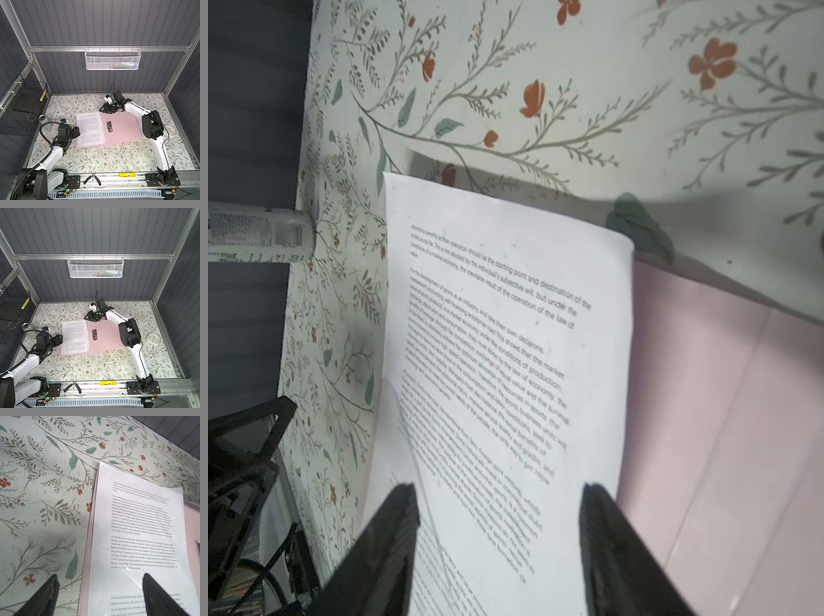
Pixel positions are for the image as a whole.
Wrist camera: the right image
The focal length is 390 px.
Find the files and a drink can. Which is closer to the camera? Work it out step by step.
Files: at (505, 337), depth ≈ 19.6 cm
Drink can: at (228, 239), depth ≈ 38.3 cm
Comparison: 19.6 < 38.3
Closer to the camera: files
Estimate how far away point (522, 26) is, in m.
0.189
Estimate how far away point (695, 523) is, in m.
0.131
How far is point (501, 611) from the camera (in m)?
0.205
